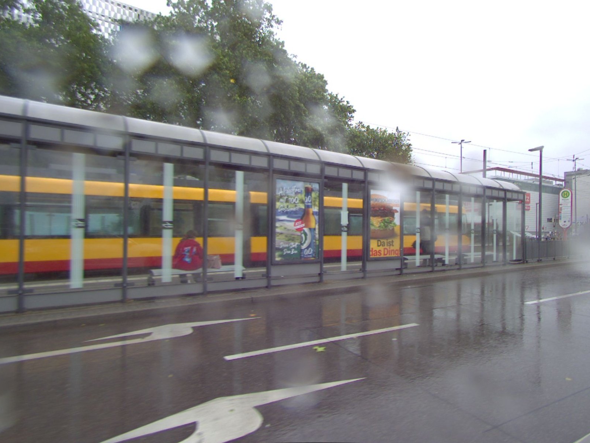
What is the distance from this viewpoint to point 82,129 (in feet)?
20.0

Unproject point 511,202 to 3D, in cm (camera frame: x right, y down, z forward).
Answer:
(816, -69, 1321)

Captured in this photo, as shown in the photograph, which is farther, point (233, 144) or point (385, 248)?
point (385, 248)

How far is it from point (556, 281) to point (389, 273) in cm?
1170

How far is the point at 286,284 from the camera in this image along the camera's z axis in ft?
26.0

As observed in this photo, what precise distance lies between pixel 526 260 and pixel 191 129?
42.2 ft

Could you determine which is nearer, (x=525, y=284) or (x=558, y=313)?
(x=525, y=284)

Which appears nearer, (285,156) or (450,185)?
(285,156)

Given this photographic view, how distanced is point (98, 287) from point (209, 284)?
2118 mm

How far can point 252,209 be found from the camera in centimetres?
1498

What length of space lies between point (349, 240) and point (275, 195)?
10.2m

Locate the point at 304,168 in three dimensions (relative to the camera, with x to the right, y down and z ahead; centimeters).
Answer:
(22, -117, 831)

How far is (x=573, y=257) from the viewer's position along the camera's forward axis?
14692 mm

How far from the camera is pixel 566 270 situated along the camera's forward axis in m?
15.7

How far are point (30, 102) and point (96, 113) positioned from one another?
880 mm

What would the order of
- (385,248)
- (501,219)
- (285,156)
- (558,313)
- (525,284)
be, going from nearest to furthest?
(285,156) < (385,248) < (501,219) < (525,284) < (558,313)

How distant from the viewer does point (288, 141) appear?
8402 mm

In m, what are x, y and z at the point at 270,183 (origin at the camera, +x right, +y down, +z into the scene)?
(-0.51, -0.78, 7.89)

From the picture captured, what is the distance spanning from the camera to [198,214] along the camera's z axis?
23.3ft

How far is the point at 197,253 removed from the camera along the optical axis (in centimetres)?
746

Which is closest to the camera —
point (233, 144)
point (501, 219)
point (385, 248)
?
point (233, 144)

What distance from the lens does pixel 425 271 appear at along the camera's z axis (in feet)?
32.7

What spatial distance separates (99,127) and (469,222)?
35.3 feet
